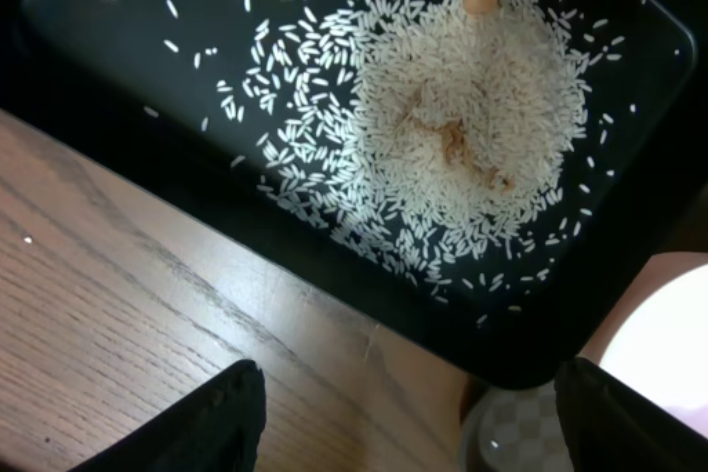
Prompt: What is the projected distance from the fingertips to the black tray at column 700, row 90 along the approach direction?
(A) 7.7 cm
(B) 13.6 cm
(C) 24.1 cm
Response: (B)

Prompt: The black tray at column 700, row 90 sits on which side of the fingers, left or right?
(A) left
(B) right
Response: (B)

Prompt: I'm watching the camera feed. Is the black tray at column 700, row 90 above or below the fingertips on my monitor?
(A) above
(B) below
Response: (A)

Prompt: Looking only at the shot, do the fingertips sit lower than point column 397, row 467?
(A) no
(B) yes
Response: (A)

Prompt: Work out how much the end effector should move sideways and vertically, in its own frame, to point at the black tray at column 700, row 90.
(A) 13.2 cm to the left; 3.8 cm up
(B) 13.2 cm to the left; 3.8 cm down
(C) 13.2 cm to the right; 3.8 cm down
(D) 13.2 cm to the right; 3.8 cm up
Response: (D)

